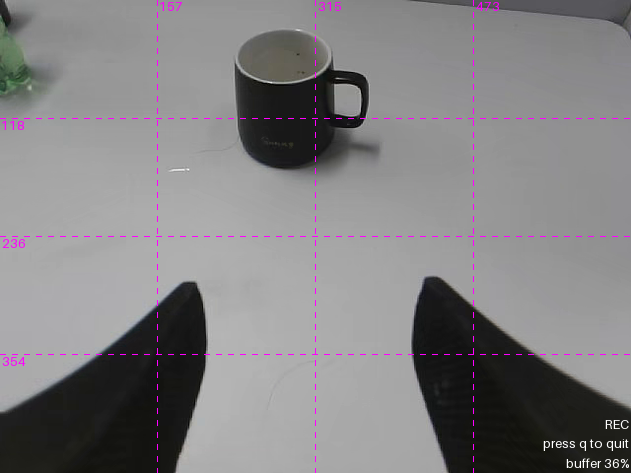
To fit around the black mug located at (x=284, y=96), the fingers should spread 11.1 cm.
